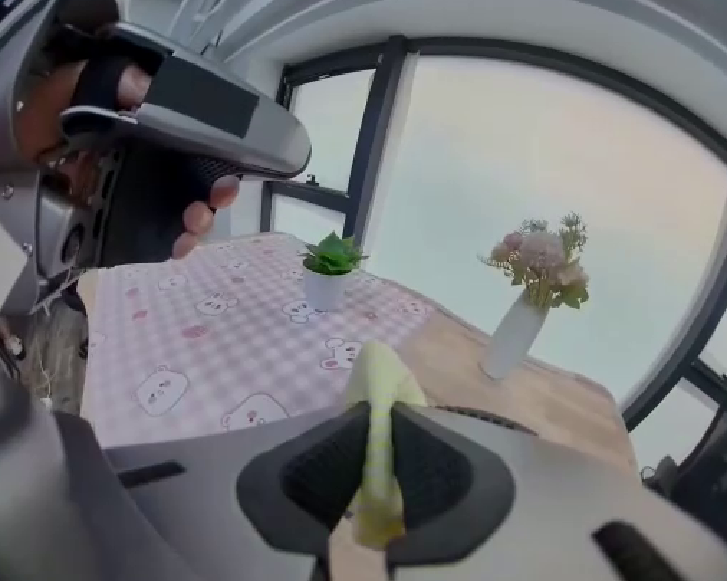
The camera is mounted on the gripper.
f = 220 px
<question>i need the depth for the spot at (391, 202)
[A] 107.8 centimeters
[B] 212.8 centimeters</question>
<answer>[A]</answer>
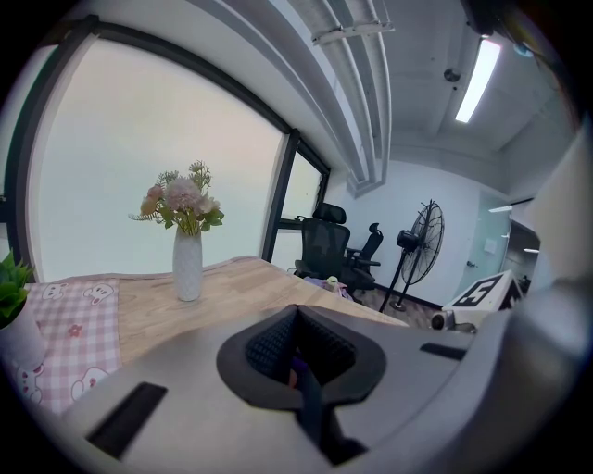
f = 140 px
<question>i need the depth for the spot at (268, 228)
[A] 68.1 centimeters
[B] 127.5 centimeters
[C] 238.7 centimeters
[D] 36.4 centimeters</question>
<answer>[B]</answer>
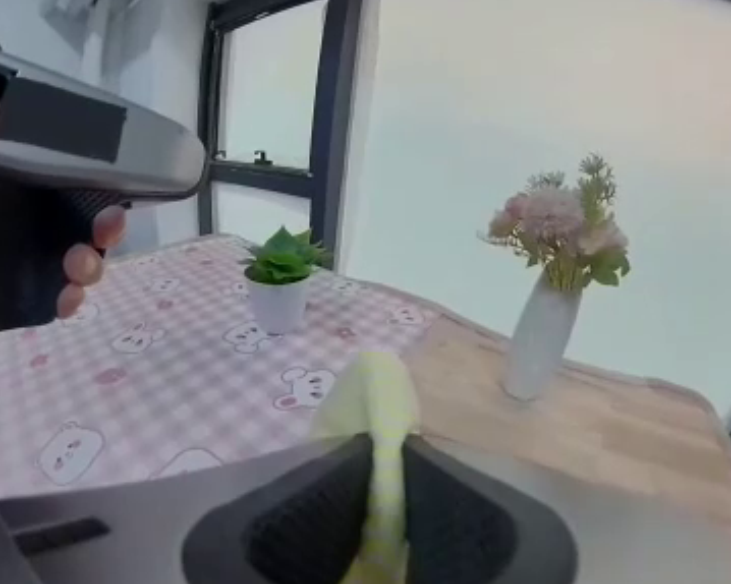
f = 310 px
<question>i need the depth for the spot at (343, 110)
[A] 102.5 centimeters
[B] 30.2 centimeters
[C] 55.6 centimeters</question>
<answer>[A]</answer>
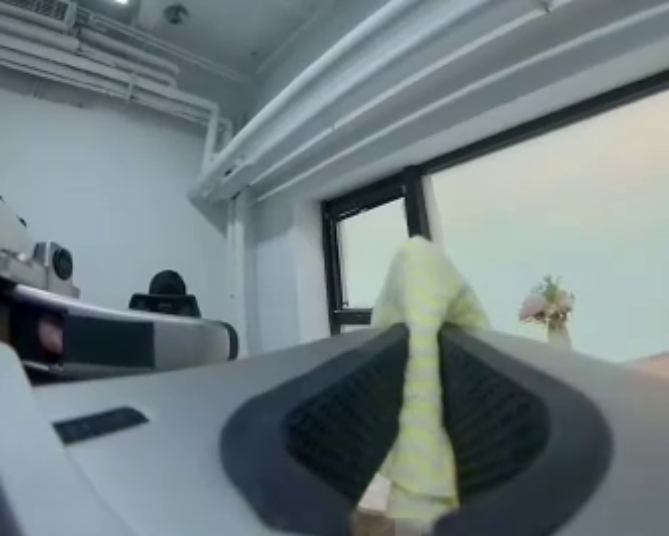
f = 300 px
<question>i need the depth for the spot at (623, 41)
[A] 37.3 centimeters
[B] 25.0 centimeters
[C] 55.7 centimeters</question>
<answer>[C]</answer>
